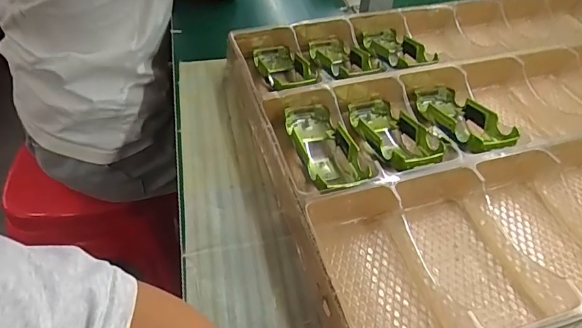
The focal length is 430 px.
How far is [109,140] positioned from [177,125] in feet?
0.68

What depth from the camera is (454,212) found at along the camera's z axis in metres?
0.41

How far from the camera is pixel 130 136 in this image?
672 millimetres

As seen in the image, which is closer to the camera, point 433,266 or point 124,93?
point 433,266

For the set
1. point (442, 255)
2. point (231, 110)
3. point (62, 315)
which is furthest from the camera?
point (231, 110)

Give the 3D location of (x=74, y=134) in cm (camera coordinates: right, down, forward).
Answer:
(-33.1, -4.5, 65.3)

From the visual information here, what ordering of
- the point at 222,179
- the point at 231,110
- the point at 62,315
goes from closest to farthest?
the point at 62,315 < the point at 222,179 < the point at 231,110

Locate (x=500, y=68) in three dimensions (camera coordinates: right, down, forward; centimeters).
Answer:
(26.1, -11.8, 53.4)

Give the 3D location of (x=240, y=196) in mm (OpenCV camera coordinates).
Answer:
(-50, 32, 420)

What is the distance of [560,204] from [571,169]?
0.05 meters

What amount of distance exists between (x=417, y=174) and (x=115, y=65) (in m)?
0.47

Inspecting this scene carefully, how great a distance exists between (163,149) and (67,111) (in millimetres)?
154

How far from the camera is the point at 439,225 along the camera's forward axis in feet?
1.29

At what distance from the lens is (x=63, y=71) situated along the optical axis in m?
0.61

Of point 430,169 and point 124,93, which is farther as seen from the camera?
point 124,93

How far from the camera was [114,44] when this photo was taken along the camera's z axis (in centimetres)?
63.5

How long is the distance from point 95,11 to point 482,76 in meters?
0.52

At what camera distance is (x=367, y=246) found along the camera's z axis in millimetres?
376

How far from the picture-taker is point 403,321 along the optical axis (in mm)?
328

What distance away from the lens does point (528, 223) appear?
15.60 inches

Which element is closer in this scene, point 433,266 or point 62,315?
point 62,315

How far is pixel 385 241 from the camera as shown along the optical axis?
383 mm

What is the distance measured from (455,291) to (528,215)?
12.0 centimetres
